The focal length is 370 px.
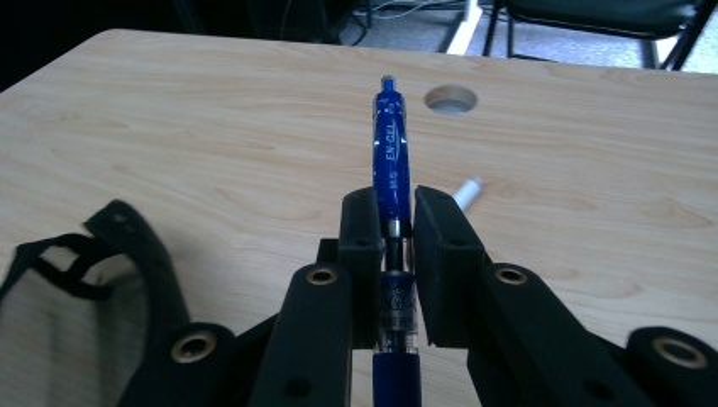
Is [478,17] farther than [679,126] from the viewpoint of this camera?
Yes

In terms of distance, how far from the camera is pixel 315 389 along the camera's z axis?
47mm

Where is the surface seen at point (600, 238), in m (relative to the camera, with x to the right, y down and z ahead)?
(0.159, 0.023, 0.240)

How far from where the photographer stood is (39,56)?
43.58 inches

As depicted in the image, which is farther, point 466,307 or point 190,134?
point 190,134

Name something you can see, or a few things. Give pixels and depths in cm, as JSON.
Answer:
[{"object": "blue pen", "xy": [392, 161], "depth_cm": 10.5}]

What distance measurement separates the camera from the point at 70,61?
0.512 m

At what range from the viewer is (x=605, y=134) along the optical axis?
0.986 feet

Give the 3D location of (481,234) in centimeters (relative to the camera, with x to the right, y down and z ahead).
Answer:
(8.4, 2.2, 25.2)

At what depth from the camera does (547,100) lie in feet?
1.104

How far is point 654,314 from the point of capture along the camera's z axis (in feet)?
0.673

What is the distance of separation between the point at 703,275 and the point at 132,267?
1.219 ft

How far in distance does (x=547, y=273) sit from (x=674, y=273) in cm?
7.2

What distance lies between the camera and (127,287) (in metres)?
0.256

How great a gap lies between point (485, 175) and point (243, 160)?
0.208m

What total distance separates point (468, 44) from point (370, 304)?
5.556 feet

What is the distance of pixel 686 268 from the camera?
0.220 m

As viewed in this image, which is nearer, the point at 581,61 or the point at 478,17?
the point at 581,61
